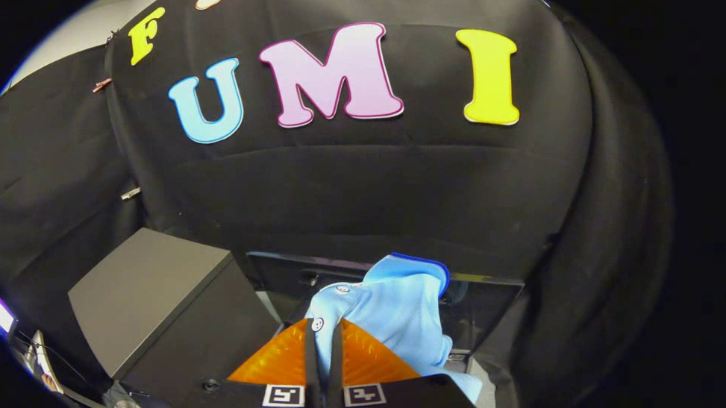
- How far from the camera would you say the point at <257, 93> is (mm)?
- 603 mm from the camera.
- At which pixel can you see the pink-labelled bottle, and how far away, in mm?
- I don't see any pink-labelled bottle in this image.
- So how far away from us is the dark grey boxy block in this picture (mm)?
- Maybe 242 mm.
